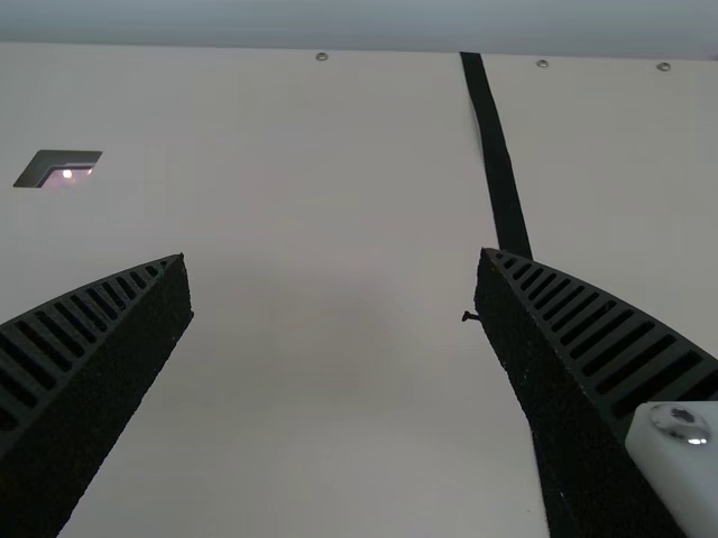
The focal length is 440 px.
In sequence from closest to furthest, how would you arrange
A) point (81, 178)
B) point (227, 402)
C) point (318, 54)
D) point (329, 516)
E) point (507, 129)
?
point (329, 516) < point (227, 402) < point (81, 178) < point (507, 129) < point (318, 54)

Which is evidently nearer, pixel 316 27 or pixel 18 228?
pixel 18 228

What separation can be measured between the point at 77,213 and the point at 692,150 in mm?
565

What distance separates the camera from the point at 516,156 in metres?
0.412

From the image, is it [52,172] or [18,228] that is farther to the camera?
[52,172]

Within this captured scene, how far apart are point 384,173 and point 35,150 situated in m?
0.331

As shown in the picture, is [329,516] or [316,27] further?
[316,27]

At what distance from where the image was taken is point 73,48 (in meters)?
0.529

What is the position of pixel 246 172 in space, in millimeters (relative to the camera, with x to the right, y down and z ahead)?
(-103, -87, 397)

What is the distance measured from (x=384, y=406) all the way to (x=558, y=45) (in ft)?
1.660

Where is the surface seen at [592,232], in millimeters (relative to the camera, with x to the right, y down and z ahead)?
(189, -29, 356)

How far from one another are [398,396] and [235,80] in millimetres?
397

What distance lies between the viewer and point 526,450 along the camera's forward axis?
25.6 cm

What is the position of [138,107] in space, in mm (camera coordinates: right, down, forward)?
(-232, -169, 457)

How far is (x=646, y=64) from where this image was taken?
1.696 ft

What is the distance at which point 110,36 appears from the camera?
1.872 feet

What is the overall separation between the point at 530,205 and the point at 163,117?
1.206 ft

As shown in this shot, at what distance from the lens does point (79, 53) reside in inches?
20.53

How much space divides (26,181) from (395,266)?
33.8 cm

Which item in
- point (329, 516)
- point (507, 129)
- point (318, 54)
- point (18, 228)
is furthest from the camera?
point (318, 54)

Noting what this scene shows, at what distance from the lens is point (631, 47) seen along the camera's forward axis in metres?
0.531

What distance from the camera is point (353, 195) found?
14.98 inches

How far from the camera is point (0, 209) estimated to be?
14.45 inches
